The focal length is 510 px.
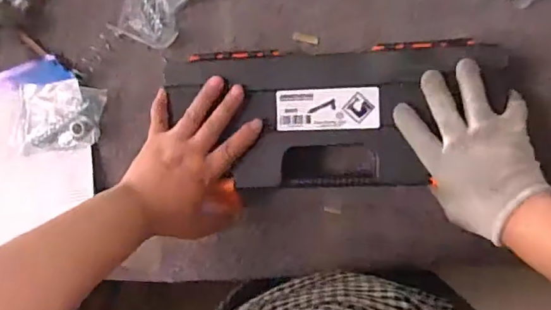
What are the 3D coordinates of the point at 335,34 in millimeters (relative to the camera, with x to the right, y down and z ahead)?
(66, -131, 552)

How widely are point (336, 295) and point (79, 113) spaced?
0.36 metres

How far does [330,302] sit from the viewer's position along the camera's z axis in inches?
16.01

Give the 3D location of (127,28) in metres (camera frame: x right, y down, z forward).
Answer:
(-0.169, -0.144, 0.579)

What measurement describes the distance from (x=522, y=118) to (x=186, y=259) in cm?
38.1

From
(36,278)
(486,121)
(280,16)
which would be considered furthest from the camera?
(280,16)

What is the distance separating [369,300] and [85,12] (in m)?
0.45

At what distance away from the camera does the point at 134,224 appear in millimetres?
459

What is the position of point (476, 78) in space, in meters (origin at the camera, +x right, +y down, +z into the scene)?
(0.187, -0.071, 0.468)

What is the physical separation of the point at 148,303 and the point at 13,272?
0.43 m

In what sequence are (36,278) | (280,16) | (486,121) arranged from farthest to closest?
(280,16)
(486,121)
(36,278)

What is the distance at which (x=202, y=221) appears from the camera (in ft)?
1.66

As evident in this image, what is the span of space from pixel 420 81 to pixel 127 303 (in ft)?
1.82

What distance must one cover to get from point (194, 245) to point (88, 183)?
0.483 ft

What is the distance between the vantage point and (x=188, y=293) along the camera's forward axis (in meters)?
0.80

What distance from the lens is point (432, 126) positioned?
47.5cm

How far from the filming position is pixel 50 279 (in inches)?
15.53

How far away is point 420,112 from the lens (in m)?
0.48

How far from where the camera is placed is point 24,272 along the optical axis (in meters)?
0.38

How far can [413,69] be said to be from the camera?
485mm

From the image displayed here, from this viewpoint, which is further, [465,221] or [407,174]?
[407,174]

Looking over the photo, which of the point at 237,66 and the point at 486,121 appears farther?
the point at 237,66

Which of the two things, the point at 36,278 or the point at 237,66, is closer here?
the point at 36,278
